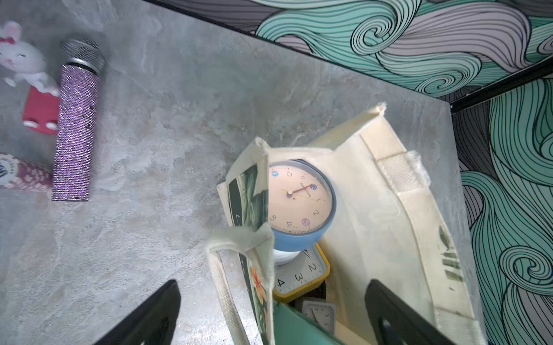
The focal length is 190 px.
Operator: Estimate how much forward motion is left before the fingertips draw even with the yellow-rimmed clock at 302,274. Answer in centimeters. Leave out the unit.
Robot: 13.4
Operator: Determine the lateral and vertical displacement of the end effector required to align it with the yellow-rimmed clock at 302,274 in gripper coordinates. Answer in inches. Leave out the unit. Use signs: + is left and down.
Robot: [-1.7, 6.5]
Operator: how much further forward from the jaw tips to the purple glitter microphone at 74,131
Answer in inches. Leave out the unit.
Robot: 8.5
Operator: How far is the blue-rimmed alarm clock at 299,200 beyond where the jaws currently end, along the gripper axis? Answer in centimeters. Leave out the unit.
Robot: 14.7
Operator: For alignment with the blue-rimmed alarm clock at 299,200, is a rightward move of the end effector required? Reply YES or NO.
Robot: YES
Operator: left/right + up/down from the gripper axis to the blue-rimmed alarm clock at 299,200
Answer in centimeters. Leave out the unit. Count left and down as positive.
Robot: [-3.4, 5.1]
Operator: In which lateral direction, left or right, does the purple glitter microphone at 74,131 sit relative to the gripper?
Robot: left
